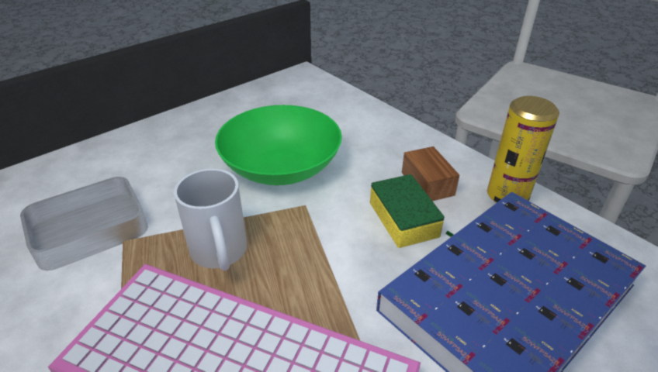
<question>Give the 3D distance separating the bowl at pixel 278,143 and the book at pixel 509,292.</question>
<answer>0.384 metres</answer>
<question>How far back from the lens is point 541,262?</question>
<answer>0.497 metres</answer>
<question>Tell me: the book at pixel 509,292 or the tray at pixel 81,220, which is nearer the camera?</question>
<answer>the book</answer>
<question>Say the depth of the sponge at pixel 406,211.</question>
<answer>0.553 metres</answer>
